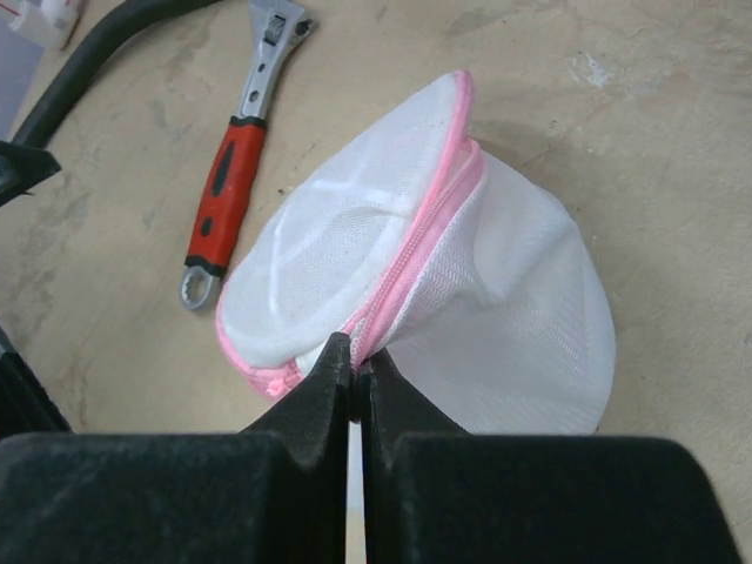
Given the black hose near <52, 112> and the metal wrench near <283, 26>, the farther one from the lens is the black hose.
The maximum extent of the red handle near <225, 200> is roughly 0.105m.
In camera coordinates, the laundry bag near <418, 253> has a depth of 0.150m.
